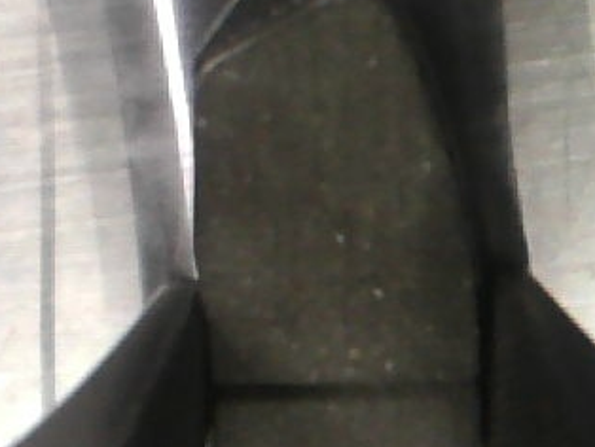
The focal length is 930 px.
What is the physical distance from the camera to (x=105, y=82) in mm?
122

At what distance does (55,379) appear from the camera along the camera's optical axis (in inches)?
5.40

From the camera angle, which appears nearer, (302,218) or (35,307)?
(302,218)

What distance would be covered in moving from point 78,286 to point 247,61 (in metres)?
0.043

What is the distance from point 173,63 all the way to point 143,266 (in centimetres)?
2.9

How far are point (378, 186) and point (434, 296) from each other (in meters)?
0.015

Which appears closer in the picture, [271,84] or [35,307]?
[271,84]

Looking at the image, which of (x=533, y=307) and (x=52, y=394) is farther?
(x=52, y=394)

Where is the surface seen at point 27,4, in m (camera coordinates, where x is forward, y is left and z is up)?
(0.119, 0.035, 0.028)

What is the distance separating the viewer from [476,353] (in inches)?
4.54

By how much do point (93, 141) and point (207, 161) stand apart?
0.80 inches

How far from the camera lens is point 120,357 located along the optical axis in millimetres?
100

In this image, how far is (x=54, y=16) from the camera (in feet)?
0.392

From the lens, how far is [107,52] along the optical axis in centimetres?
12.1

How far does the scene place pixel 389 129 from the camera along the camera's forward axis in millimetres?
110

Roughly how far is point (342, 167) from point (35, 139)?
1.68 inches

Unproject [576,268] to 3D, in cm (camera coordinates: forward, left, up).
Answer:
(12.6, -3.8, -0.6)

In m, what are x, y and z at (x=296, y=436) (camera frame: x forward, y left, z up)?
(0.121, 0.000, -0.026)

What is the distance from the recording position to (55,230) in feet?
0.425

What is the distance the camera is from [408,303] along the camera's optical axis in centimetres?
11.5
